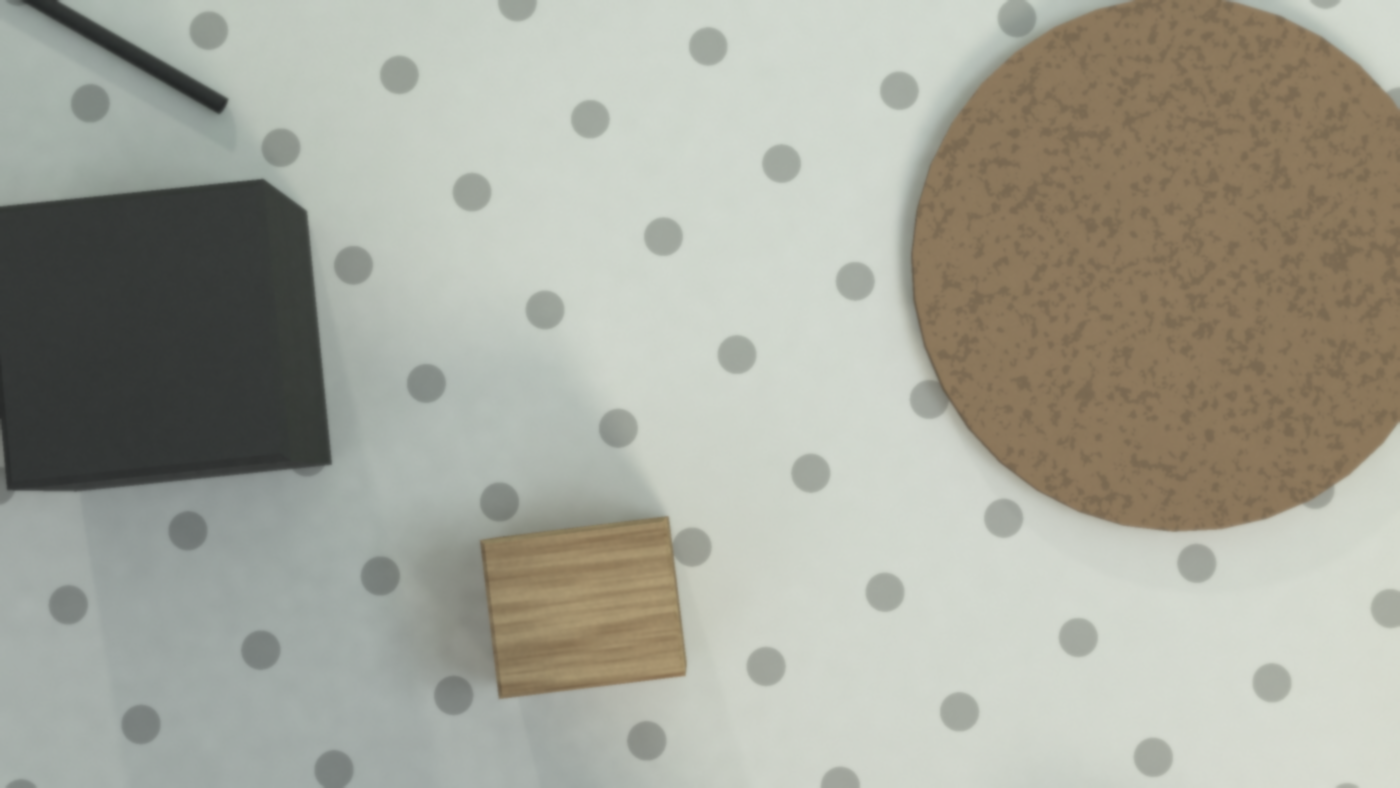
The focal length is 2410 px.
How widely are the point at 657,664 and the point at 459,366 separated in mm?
64

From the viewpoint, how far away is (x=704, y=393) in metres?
0.39

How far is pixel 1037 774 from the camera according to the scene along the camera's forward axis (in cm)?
38.9

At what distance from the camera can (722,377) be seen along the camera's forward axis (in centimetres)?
39.2

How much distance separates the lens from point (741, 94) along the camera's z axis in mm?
394

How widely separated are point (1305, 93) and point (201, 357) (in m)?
0.18

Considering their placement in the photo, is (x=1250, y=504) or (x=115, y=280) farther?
(x=1250, y=504)

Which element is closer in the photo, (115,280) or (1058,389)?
(115,280)

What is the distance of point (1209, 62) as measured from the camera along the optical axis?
0.39 meters

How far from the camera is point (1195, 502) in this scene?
0.39 metres

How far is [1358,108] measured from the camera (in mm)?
390

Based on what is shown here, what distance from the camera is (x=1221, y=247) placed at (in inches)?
15.30

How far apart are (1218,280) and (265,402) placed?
153 millimetres

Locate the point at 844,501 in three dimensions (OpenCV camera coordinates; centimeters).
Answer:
(2.3, 1.7, 39.1)

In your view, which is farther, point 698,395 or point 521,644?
point 698,395

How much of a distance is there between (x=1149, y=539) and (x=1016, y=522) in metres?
0.02

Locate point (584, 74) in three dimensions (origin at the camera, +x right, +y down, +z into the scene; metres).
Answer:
(-0.019, -0.052, 0.394)

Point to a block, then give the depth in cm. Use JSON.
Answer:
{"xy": [158, 338], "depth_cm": 35.1}
